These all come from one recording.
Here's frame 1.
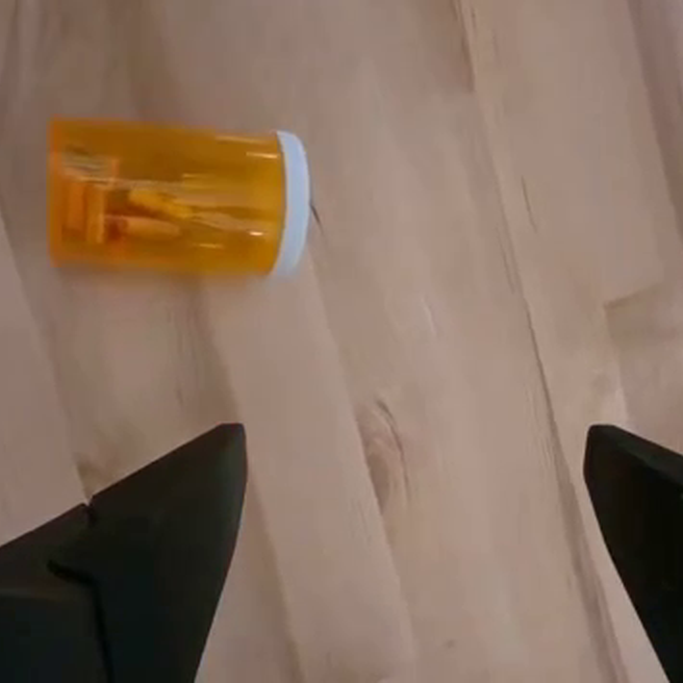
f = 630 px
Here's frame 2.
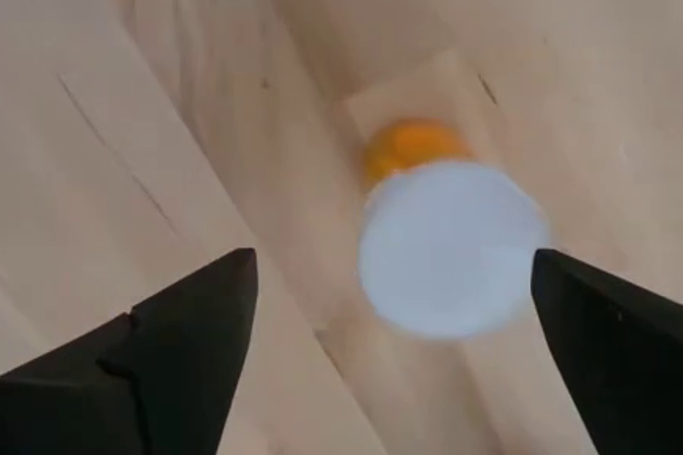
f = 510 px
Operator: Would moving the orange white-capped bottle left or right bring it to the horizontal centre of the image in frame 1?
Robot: right
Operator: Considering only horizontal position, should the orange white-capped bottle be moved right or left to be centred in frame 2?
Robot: left
